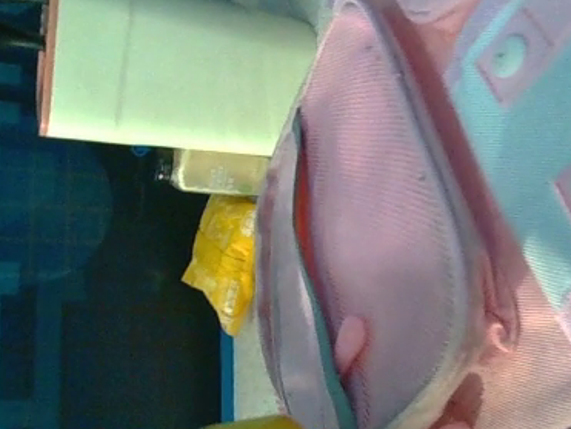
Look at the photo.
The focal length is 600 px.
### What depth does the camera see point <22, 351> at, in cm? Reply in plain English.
Point <22, 351> lies at roughly 64.8cm from the camera.

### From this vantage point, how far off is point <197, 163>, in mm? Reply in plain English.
Point <197, 163> sits 559mm from the camera.

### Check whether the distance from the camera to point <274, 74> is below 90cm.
yes

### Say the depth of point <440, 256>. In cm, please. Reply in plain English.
From the lens, point <440, 256> is about 19.7cm away.

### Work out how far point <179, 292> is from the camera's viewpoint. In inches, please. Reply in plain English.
The depth of point <179, 292> is 28.4in.

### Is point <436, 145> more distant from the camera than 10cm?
yes

